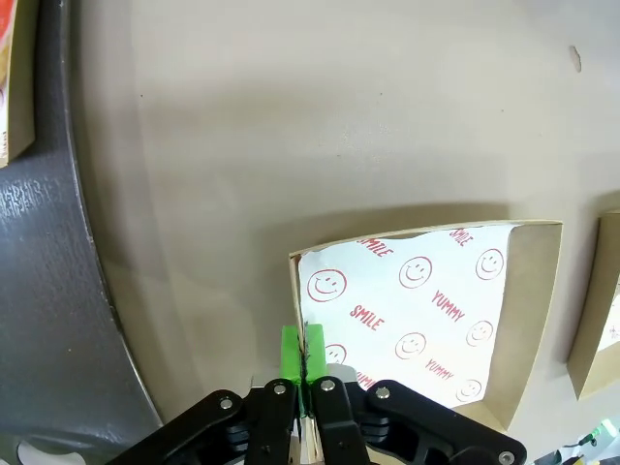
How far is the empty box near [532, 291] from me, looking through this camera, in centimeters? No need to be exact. 16 cm
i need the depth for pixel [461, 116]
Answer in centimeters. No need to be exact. 15 cm
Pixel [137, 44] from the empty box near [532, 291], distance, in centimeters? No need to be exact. 23 cm
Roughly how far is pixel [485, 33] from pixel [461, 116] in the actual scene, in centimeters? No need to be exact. 5 cm
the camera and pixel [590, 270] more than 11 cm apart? yes
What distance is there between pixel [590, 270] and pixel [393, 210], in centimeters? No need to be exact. 16 cm
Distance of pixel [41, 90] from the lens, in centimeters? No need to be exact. 12 cm
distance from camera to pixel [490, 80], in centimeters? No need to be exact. 14 cm
